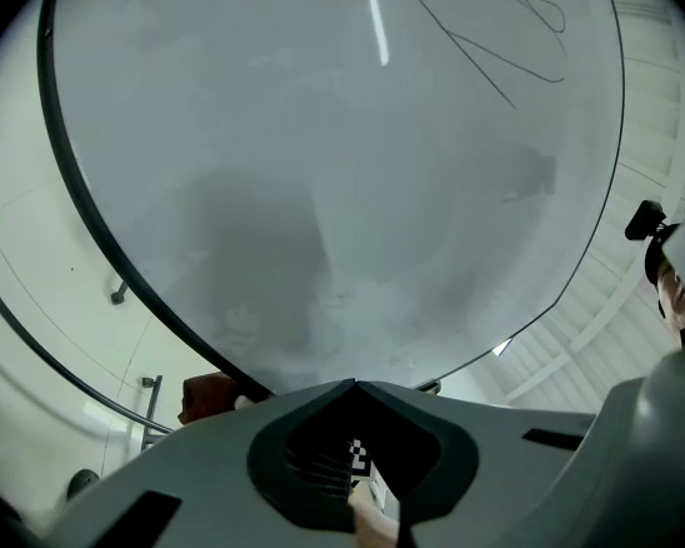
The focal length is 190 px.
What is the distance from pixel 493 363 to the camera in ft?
7.276

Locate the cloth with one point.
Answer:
[206, 395]

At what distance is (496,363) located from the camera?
7.000ft

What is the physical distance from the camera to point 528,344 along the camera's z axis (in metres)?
1.567

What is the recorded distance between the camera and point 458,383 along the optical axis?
2.233 m

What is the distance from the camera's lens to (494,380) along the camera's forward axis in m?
2.077
